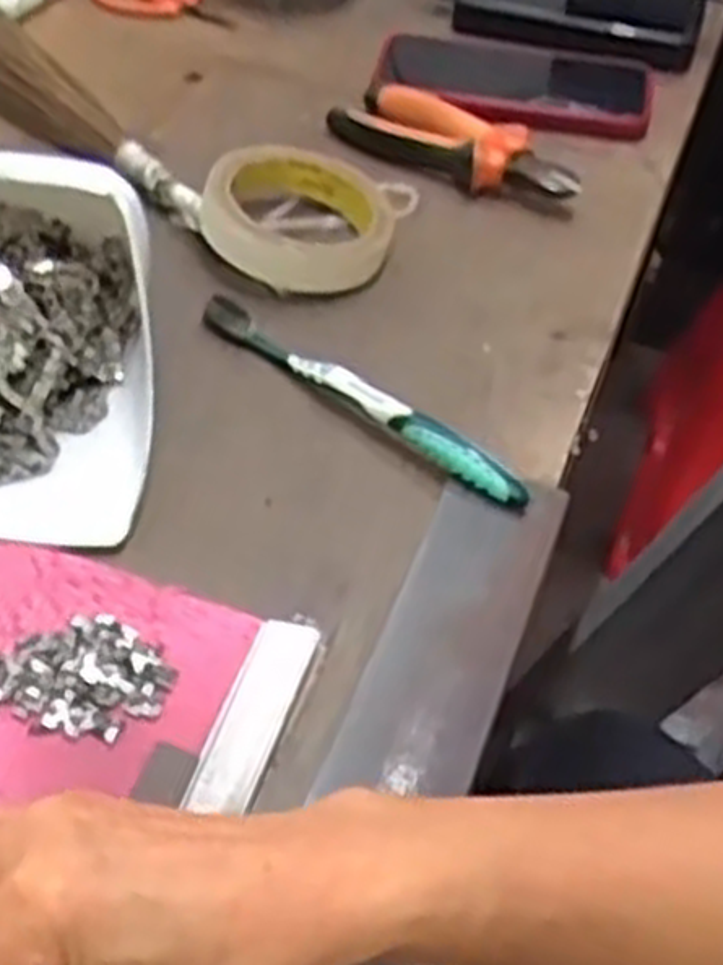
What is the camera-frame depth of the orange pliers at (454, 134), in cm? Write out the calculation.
Opposite edges: (333, 107), (579, 194)
Actual span across the view: about 14.8 cm
Span in pixels = sqrt((579 - 333)^2 + (194 - 107)^2) = 261 px
Focal length: about 1290 px
Distance from the camera = focal length * actual span / span in pixels = 1290 * 14.8 / 261 = 73.1 cm
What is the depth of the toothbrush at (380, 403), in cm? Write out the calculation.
Opposite edges: (208, 302), (527, 501)
Actual span across the view: about 16.8 cm
Span in pixels = sqrt((527 - 208)^2 + (501 - 302)^2) = 376 px
Distance from the camera = focal length * actual span / span in pixels = 1290 * 16.8 / 376 = 57.6 cm
